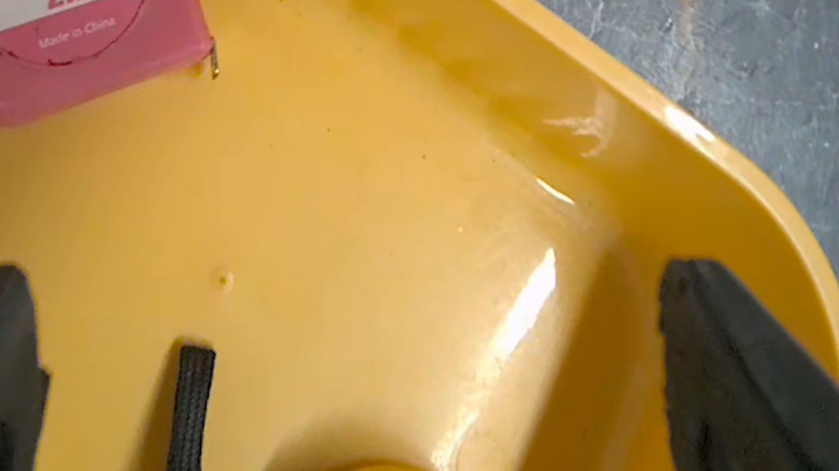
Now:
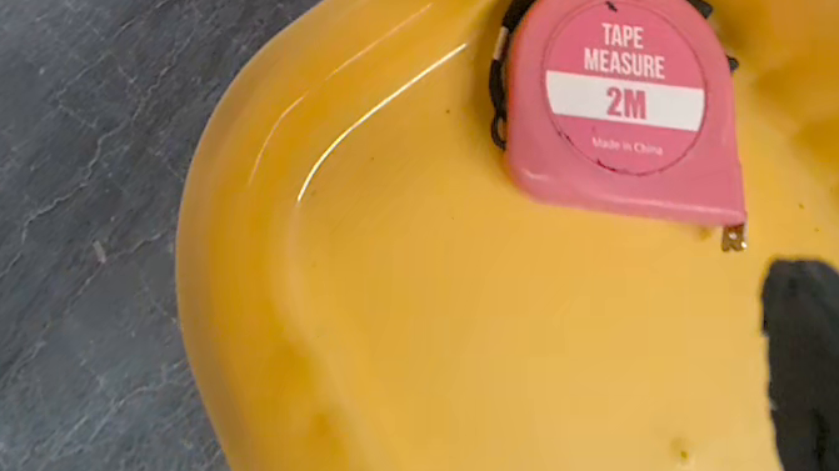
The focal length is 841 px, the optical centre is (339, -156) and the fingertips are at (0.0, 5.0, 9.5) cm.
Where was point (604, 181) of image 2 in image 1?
[63, 78]
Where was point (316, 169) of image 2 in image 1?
out of view
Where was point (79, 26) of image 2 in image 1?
out of view
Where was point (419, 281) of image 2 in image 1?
out of view
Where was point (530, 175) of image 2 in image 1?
out of view
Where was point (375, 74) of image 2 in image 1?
out of view
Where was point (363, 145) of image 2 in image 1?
out of view
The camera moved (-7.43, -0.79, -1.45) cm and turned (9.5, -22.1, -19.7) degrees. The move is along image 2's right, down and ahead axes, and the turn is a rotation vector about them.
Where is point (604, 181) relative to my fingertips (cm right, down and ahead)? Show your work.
Same point in image 1: (63, 78)
Lens distortion: small
Without the rotation = (63, 78) rotated by (-9.5, 22.1, 19.7) degrees = (301, 161)
Shift in x = 301 - 604 = -303 px
Pixels from centre = 301 - 339 = -38 px
Depth = (focal length * move right - pixels from centre * move ahead) / shift = (841 * (-7.43) - (-38) * (-1.45)) / (-303) = (-6248.63 - 55.1) / (-303) = -6303.73 / (-303) = 20.8 cm
Right of the camera ≈ 6.6 cm
Down from the camera ≈ 7.8 cm
From the fingertips = (right, down, depth) - fingertips = (6.6, 7.8, 20.8) - (0.0, 5.0, 9.5) = (6.6, 2.8, 11.3) cm
Is that point where the fingertips would close? no
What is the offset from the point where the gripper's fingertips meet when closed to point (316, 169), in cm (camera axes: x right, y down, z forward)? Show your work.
Same point in image 1: out of view, so can't triangulate
Depth ≈ 23.2 cm
Right of the camera ≈ -0.6 cm
Down from the camera ≈ 8.4 cm
From the fingertips = (right, down, depth) - fingertips = (-0.6, 8.4, 23.2) - (0.0, 5.0, 9.5) = (-0.6, 3.4, 13.7) cm
Is that point where the fingertips would close? no
